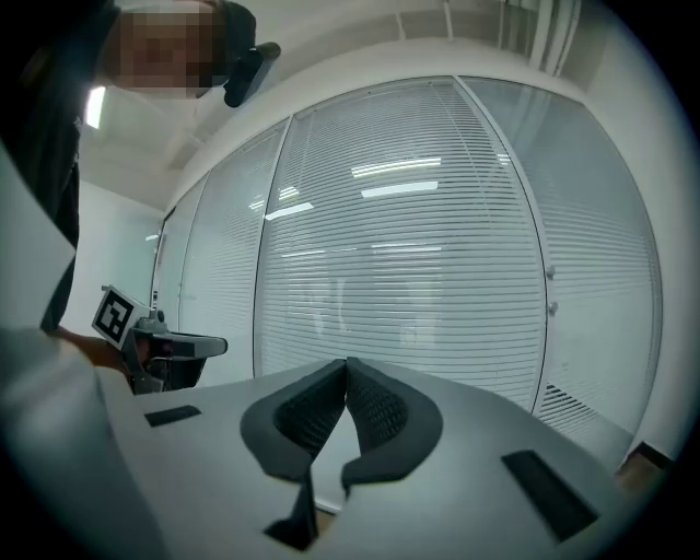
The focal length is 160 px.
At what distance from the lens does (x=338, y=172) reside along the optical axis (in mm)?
626

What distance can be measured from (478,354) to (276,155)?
51.81 inches

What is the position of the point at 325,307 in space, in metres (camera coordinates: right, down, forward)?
(-0.086, 0.107, 0.569)

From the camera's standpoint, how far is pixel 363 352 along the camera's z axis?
499 millimetres

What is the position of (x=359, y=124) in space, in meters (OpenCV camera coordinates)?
(0.046, -0.747, 0.634)

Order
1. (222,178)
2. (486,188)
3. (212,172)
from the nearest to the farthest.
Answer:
(486,188), (222,178), (212,172)

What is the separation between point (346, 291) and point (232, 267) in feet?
2.186

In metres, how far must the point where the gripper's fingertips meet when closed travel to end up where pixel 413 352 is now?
0.423

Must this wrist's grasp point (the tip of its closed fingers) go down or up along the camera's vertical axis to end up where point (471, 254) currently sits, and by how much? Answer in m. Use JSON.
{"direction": "up", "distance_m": 0.120}

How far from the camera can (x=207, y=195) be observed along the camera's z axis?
44.72 inches

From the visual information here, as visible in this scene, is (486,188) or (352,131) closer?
(486,188)

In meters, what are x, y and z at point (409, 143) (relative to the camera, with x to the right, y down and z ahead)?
(0.235, -0.526, 0.526)

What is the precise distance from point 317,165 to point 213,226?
2.869 ft

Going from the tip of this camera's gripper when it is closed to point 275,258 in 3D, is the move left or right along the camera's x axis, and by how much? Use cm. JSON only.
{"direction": "left", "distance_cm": 32.1}

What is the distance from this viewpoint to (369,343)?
1.627 feet

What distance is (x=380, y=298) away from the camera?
0.502m

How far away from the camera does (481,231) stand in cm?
40.7

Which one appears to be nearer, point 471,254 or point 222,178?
point 471,254

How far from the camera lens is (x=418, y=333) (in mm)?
446

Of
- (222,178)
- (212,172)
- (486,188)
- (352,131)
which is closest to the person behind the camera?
(486,188)

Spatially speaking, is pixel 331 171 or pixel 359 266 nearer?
pixel 359 266

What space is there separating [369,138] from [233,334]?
1125 millimetres

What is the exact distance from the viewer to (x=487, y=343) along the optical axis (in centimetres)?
36.4

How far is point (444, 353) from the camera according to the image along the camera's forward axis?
0.408 meters

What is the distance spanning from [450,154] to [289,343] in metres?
0.944

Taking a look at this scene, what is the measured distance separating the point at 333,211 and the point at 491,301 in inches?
23.83

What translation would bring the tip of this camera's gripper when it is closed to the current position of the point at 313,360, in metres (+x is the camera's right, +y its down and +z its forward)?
(-0.127, 0.253, 0.456)
